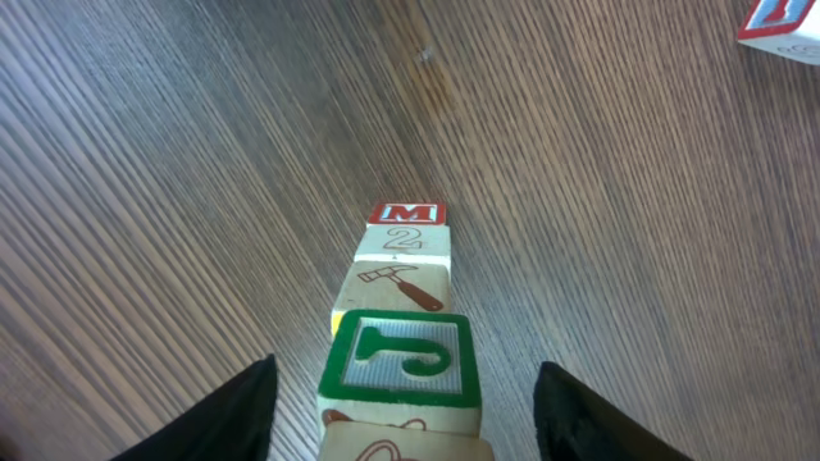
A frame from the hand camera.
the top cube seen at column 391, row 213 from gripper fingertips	8.9cm
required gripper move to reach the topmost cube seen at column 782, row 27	right by 12.1cm, up by 7.5cm and forward by 7.7cm
